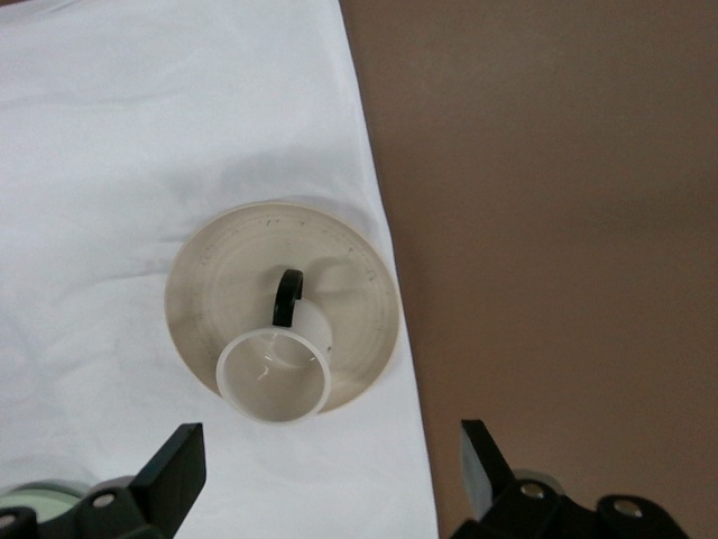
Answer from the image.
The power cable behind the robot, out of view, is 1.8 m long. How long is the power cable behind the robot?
1.8 m
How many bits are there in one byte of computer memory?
Eight bits
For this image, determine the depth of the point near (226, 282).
About 425 mm
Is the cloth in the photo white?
Yes, it is white.
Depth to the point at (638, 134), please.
About 377 mm
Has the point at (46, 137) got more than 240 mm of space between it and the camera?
Yes
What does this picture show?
A white mug with a black handle sits on a round cream plate on a white cloth over a brown surface, with two black gripper fingers at the bottom edge.
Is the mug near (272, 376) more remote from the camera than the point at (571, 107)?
Yes
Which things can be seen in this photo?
Mug, plate, white cloth, brown surface, black gripper fingers
